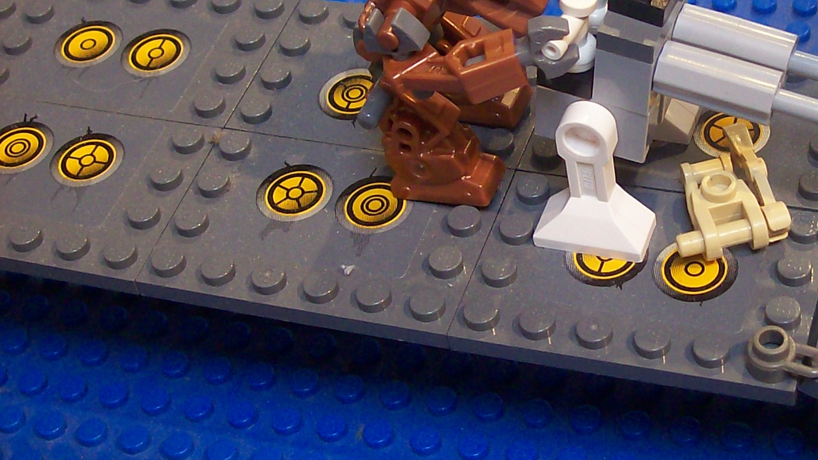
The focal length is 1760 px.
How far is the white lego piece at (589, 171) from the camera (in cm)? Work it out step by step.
Edge pixels: (595, 102), (595, 256)
Real span ≈ 2.1 cm
Span in the image = 256 - 102 = 154 px
Depth = focal length * real span / span in the image = 1760 * 2.1 / 154 = 24.0 cm
